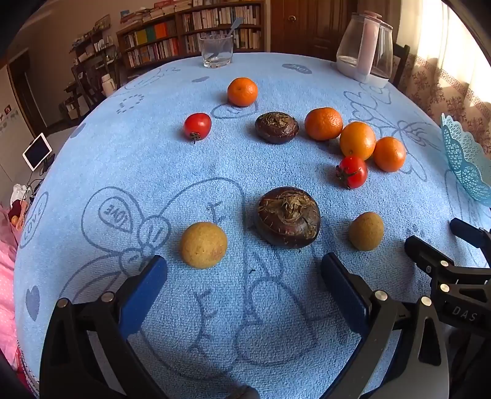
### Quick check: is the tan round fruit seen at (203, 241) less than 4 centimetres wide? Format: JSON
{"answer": true}

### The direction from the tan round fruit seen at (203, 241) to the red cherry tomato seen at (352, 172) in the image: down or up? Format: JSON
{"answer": "up"}

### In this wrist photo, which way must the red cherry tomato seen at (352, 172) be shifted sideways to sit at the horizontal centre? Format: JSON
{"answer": "left"}

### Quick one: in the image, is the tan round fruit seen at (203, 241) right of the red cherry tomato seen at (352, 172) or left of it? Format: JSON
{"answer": "left"}

